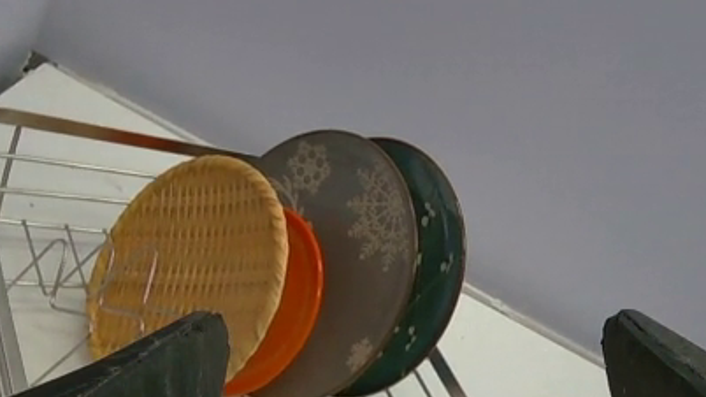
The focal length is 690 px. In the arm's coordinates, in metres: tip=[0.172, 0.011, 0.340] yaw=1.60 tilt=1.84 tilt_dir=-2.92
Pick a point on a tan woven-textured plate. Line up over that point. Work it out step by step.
Tan woven-textured plate: at (201, 243)
Going straight down, the gripper lands: below the image
Error right in the image ≈ -0.046 m
Error up in the image ≈ 0.283 m
Image right, in the arm's axes = (cos(yaw), sin(yaw)) = (cos(1.60), sin(1.60)) = (-0.029, 1.000)
Image up, in the arm's axes = (-sin(yaw), cos(yaw)) = (-1.000, -0.029)
Move = error right × image right + error up × image up = -0.046 × (-0.029, 1.000) + 0.283 × (-1.000, -0.029) = (-0.282, -0.054) m
Target = tip + move = (0.172, 0.011) + (-0.282, -0.054) = (-0.110, -0.043) m
Distance to move = √((-0.282)² + (-0.054)²) = 0.287 m
Lined up already (within 0.02 m)? 0.287 ≥ 0.02, so no
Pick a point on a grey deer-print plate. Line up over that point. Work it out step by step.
Grey deer-print plate: at (329, 176)
Going straight down, the gripper lands: below the image
Error right in the image ≈ 0.014 m
Error up in the image ≈ 0.367 m
Image right, in the arm's axes = (cos(yaw), sin(yaw)) = (cos(1.60), sin(1.60)) = (-0.029, 1.000)
Image up, in the arm's axes = (-sin(yaw), cos(yaw)) = (-1.000, -0.029)
Move = error right × image right + error up × image up = 0.014 × (-0.029, 1.000) + 0.367 × (-1.000, -0.029) = (-0.367, 0.003) m
Target = tip + move = (0.172, 0.011) + (-0.367, 0.003) = (-0.195, 0.014) m
Distance to move = √((-0.367)² + 0.003²) = 0.367 m
Lined up already (within 0.02 m)? 0.367 ≥ 0.02, so no
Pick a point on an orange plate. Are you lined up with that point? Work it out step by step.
Orange plate: at (302, 292)
Going straight down, the gripper lands: below the image
Error right in the image ≈ 0.031 m
Error up in the image ≈ 0.276 m
Image right, in the arm's axes = (cos(yaw), sin(yaw)) = (cos(1.60), sin(1.60)) = (-0.029, 1.000)
Image up, in the arm's axes = (-sin(yaw), cos(yaw)) = (-1.000, -0.029)
Move = error right × image right + error up × image up = 0.031 × (-0.029, 1.000) + 0.276 × (-1.000, -0.029) = (-0.277, 0.023) m
Target = tip + move = (0.172, 0.011) + (-0.277, 0.023) = (-0.105, 0.034) m
Distance to move = √((-0.277)² + 0.023²) = 0.278 m
Lined up (within 0.02 m)? 0.278 ≥ 0.02, so no
